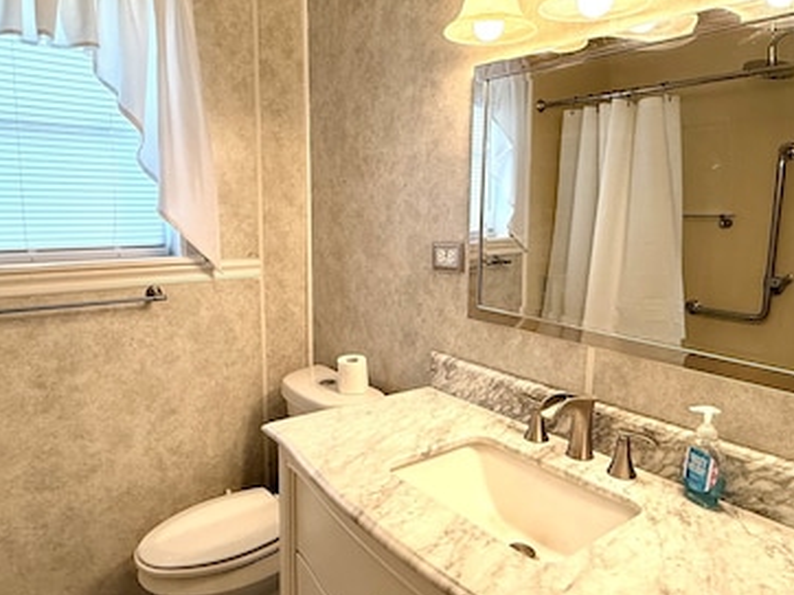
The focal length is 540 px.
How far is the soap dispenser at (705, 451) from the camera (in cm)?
92.7
